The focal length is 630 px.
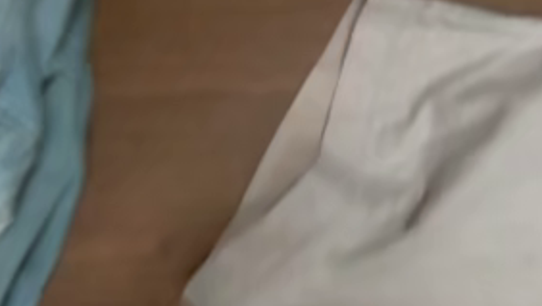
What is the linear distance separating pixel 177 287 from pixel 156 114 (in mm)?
106

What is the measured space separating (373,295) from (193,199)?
0.401 ft

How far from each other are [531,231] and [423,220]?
6.7 cm

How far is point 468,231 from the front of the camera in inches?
14.55

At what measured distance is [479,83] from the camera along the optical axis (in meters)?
0.387

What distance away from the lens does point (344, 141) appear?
1.268ft

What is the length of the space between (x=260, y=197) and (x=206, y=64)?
0.301 feet

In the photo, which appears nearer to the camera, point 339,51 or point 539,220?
point 539,220

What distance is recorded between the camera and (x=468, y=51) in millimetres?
391

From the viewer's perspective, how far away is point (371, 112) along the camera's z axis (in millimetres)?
389

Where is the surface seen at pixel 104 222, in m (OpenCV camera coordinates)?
(-0.097, 0.041, 0.389)

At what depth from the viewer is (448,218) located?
0.372m

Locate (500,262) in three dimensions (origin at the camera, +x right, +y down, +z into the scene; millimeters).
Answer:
(139, 66, 364)

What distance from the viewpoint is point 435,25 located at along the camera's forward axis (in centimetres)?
39.6

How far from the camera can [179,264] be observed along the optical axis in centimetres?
38.0

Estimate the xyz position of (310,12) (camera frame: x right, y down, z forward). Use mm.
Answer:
(27, -92, 406)

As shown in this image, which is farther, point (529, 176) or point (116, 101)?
point (116, 101)

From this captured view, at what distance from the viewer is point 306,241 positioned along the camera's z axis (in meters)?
0.377

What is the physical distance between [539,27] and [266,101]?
0.605ft

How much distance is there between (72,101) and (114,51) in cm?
4.7
